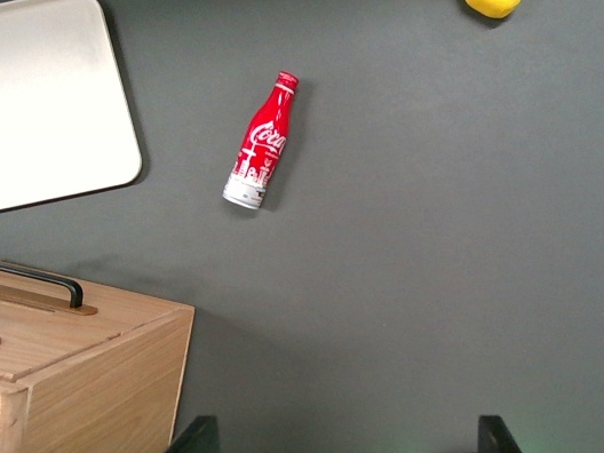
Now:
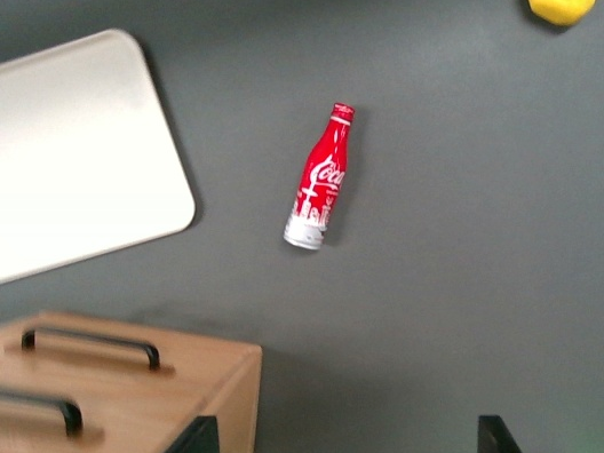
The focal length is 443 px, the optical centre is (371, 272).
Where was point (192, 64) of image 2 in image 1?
[151, 28]
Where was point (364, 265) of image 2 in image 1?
[300, 232]
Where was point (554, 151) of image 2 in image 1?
[485, 134]
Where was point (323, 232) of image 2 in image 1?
[260, 193]
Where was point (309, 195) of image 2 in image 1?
[250, 155]
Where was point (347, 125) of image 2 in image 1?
[290, 93]
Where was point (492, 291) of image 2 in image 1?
[423, 265]
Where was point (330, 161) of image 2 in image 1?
[271, 125]
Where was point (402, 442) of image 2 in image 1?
[328, 415]
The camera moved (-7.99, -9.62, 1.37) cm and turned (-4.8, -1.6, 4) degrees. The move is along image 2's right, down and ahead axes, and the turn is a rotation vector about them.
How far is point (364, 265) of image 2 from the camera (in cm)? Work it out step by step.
Match in image 1: (300, 232)
Lens distortion: small
Without the rotation = (300, 232) rotated by (4.8, 1.6, -4) degrees = (308, 199)
Parallax in y = 199 − 265 = -66 px
Pixels from centre = 199 − 272 = -73 px
Depth = (focal length × move down − pixels from centre × move ahead) / parallax = (443 × (-9.62) − (-73) × 1.37) / (-66) = (-4261.66 − (-100.01)) / (-66) = -4161.65 / (-66) = 63.1 cm
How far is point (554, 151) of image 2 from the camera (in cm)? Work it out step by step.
Match in image 1: (485, 134)
Lens distortion: small
Without the rotation = (485, 134) rotated by (4.8, 1.6, -4) degrees = (490, 82)
Parallax in y = 82 − 151 = -69 px
Pixels from centre = 82 − 272 = -190 px
Depth = (focal length × move down − pixels from centre × move ahead) / parallax = (443 × (-9.62) − (-190) × 1.37) / (-69) = (-4261.66 − (-260.3)) / (-69) = -4001.36 / (-69) = 58.0 cm
